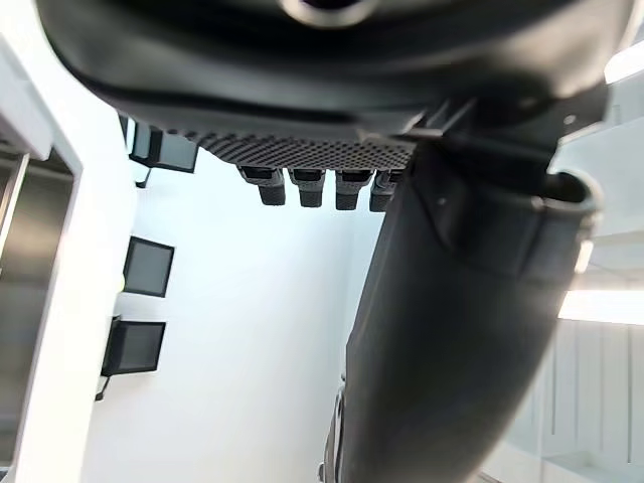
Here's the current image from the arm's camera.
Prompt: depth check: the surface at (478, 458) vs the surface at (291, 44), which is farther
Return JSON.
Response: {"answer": "surface at (478, 458)"}

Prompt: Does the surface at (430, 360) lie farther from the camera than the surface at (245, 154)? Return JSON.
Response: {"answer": false}

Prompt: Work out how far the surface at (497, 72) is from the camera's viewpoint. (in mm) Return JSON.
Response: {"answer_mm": 41}

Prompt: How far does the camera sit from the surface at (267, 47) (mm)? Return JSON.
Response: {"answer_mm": 39}

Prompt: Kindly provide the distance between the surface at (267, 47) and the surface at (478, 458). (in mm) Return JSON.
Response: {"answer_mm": 78}

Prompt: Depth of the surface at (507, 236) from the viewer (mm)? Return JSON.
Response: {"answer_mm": 44}

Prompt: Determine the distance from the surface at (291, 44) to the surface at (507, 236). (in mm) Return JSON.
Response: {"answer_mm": 40}

